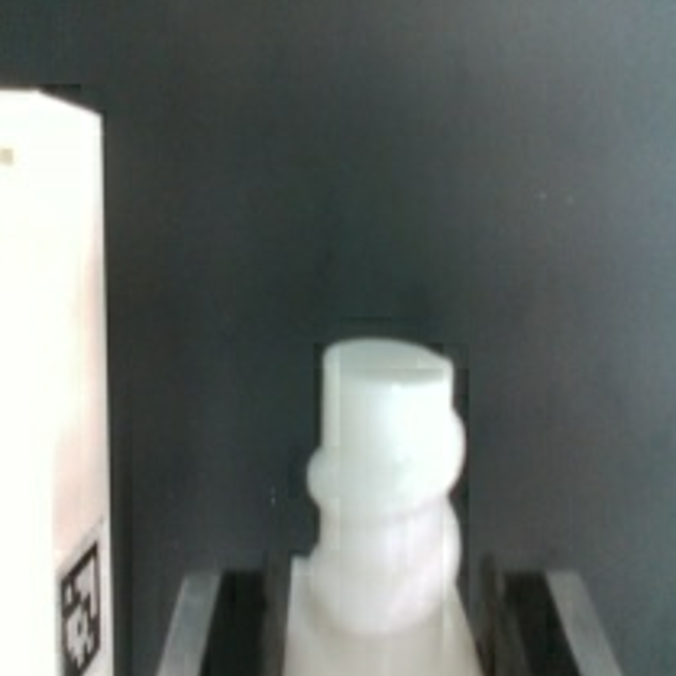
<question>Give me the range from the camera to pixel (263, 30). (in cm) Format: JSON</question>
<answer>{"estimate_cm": 15.1}</answer>
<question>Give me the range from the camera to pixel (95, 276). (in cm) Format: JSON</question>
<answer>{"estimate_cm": 15.2}</answer>
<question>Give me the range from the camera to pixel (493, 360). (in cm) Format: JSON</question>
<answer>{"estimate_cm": 15.4}</answer>
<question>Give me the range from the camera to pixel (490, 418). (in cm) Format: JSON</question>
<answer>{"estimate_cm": 15.5}</answer>
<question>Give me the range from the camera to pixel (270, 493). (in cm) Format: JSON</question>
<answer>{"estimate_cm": 16.0}</answer>
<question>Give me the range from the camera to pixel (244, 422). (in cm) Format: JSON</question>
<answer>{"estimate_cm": 15.8}</answer>
